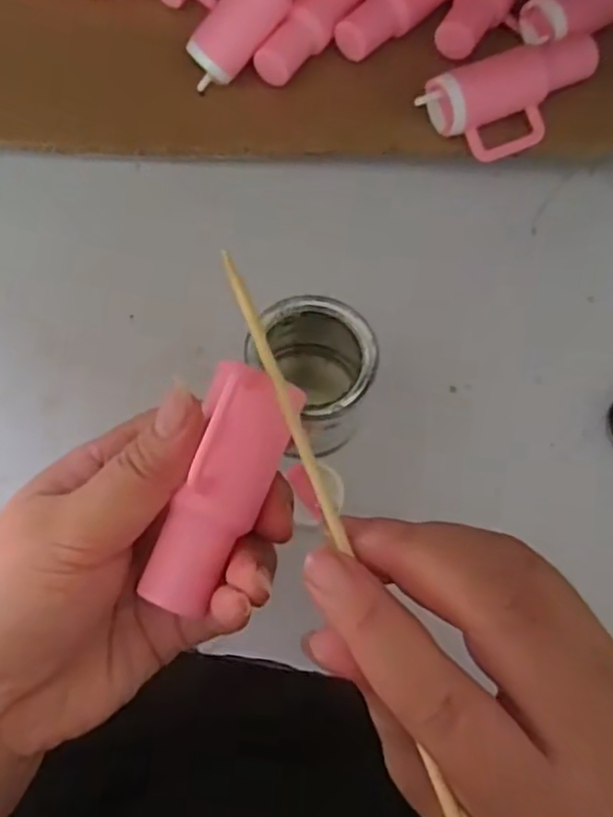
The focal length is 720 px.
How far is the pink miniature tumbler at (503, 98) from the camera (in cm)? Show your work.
Opposite edges: (417, 106), (596, 43)
Real size ~ 9.4 cm
Size in pixels = sqrt((596 - 417)**2 + (106 - 43)**2) = 190 px
Depth = focal length * real size / size in pixels = 720 * 9.4 / 190 = 35.6 cm
